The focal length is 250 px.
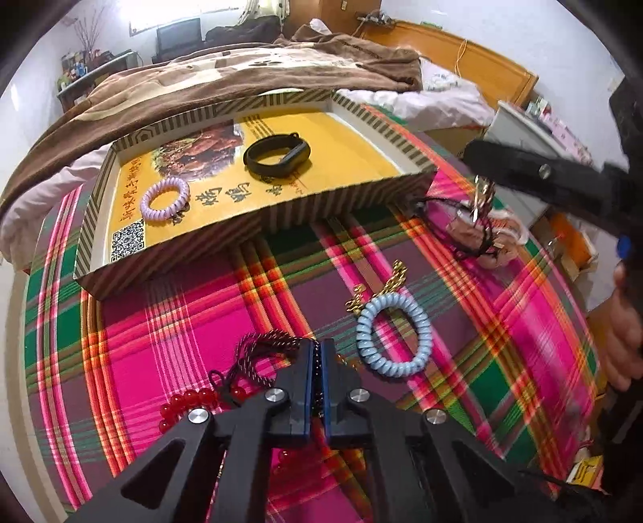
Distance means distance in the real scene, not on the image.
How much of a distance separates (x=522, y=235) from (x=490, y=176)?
16.5cm

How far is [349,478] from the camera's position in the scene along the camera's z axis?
107mm

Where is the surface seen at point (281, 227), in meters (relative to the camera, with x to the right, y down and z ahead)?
(-0.027, -0.040, 0.179)

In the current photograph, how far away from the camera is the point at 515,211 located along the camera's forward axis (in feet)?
2.461

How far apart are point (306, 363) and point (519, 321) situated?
0.201 meters

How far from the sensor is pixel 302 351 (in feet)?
0.364

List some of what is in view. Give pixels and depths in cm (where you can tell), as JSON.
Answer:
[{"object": "gold chain", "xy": [386, 287]}, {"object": "black band", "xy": [278, 155]}, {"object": "blue coil hair tie", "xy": [394, 334]}, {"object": "dark beaded bracelet", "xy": [261, 345]}, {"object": "lilac coil tie", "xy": [164, 196]}, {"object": "yellow tray", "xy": [321, 200], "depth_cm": 17.1}]

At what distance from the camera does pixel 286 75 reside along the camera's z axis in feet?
1.946

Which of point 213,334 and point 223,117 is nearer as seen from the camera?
point 213,334

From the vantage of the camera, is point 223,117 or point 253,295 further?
point 223,117

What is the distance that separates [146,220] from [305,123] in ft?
0.764

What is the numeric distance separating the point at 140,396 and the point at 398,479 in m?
0.152

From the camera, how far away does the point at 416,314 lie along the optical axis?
0.159 m

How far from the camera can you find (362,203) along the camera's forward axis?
0.200 metres

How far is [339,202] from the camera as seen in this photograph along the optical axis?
183 millimetres

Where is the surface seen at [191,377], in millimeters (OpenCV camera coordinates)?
(-76, 58, 127)

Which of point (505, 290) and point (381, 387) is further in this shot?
point (505, 290)

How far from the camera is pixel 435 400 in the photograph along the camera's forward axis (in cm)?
13.4
